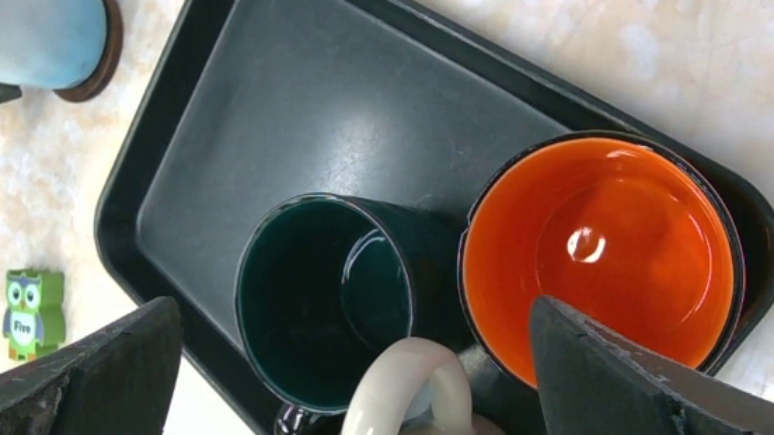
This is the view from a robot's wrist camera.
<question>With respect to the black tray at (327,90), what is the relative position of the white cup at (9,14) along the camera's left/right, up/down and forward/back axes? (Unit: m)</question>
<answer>Left by 0.197 m, then up by 0.053 m, then forward by 0.023 m</answer>
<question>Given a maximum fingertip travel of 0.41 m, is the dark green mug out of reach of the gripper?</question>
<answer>No</answer>
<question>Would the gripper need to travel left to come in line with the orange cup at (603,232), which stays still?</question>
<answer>No</answer>
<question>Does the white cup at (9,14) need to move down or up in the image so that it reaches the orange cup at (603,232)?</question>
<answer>Down</answer>
